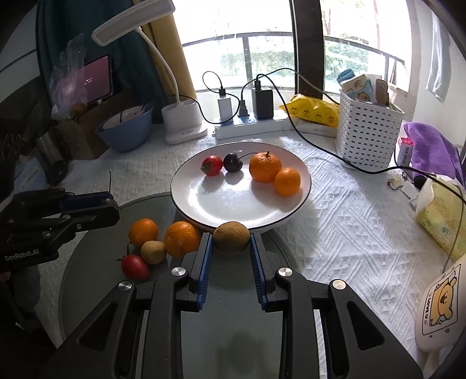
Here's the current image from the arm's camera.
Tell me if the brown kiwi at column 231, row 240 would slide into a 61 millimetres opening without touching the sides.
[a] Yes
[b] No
a
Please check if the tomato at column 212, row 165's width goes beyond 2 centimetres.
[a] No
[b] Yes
b
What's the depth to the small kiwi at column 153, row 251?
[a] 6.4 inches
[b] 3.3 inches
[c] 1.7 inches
a
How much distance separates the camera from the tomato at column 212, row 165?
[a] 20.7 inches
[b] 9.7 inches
b
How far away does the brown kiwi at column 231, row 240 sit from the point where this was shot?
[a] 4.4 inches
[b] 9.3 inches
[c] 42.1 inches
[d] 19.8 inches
a
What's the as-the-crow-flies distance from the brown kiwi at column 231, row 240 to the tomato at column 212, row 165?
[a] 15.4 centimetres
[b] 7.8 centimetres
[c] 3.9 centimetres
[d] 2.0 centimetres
a
